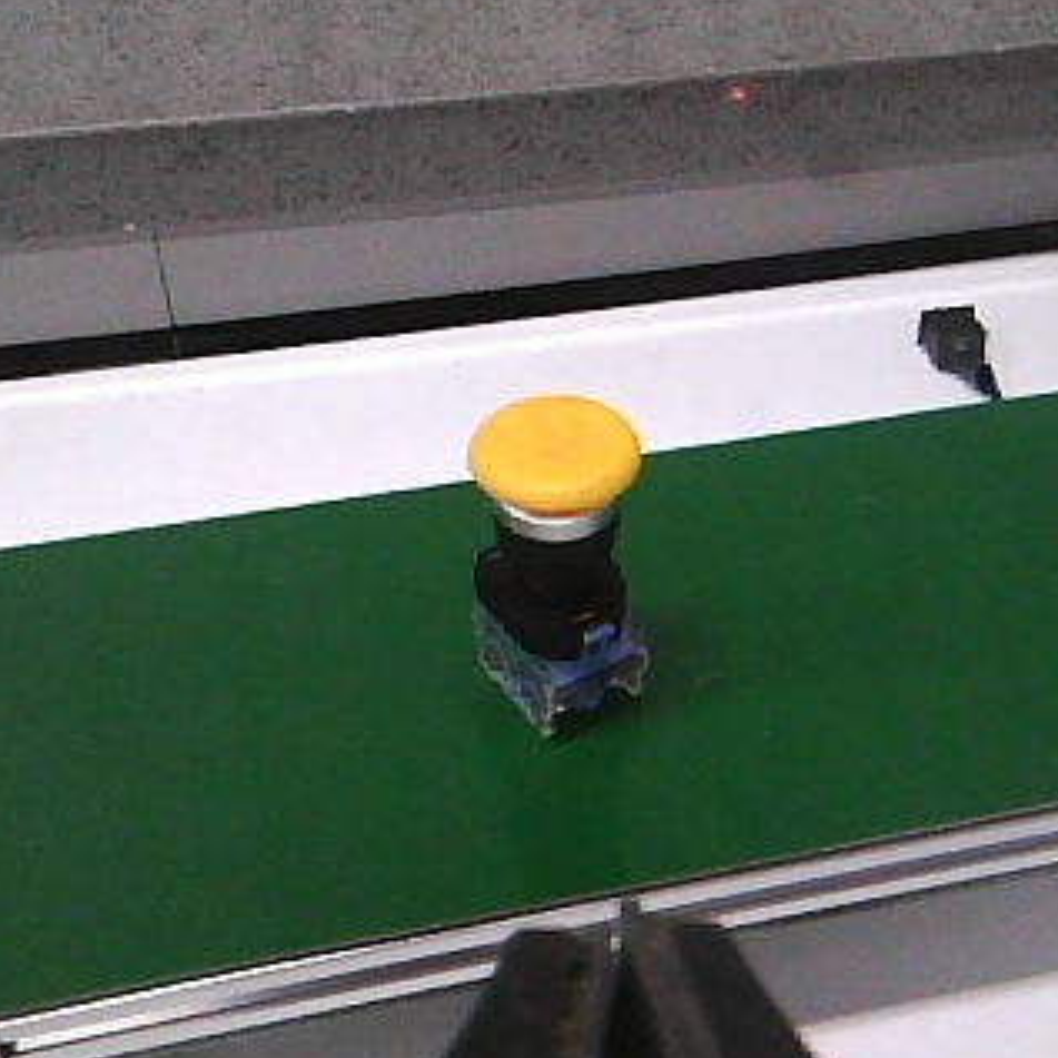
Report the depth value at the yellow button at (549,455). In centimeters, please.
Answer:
34.1 centimeters
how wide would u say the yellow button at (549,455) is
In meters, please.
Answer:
0.036 meters
